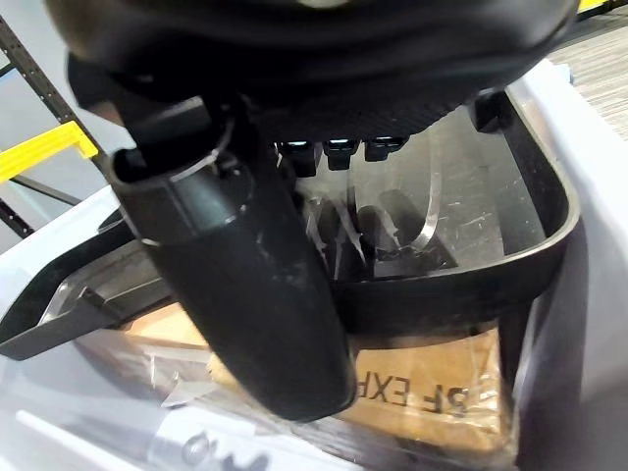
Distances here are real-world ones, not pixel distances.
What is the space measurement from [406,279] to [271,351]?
0.165 feet

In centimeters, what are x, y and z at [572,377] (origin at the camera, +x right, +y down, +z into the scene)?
(11.8, 6.1, 13.3)

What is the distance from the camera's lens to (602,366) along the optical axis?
0.387 ft

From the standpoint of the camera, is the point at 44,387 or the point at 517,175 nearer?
the point at 517,175

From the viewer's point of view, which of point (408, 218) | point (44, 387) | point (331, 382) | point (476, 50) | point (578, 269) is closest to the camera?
point (476, 50)

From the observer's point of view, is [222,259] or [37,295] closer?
[222,259]

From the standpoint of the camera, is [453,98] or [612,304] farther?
[612,304]

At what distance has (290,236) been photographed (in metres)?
0.066

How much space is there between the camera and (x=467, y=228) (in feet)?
0.467

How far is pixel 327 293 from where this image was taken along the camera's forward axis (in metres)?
0.078

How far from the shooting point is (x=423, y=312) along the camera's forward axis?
105mm

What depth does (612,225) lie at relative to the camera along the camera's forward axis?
0.103 meters

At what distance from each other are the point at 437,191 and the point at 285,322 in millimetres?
136

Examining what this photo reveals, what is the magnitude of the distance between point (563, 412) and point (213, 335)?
0.175 meters

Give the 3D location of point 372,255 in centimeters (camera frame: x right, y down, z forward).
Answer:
(3.2, 0.6, 15.4)

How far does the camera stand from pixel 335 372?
0.083 m

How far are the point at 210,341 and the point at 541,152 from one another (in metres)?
0.149

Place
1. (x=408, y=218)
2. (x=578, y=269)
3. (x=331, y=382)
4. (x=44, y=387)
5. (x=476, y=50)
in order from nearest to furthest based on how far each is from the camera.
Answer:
(x=476, y=50), (x=331, y=382), (x=578, y=269), (x=408, y=218), (x=44, y=387)

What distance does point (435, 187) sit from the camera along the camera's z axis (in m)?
0.173

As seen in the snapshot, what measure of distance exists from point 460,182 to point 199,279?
0.157 m

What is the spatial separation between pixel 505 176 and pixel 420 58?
0.133 metres

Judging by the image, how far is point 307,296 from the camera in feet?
0.232

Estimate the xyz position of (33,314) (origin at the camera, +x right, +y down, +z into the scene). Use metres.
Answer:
(-0.295, 0.076, 0.314)
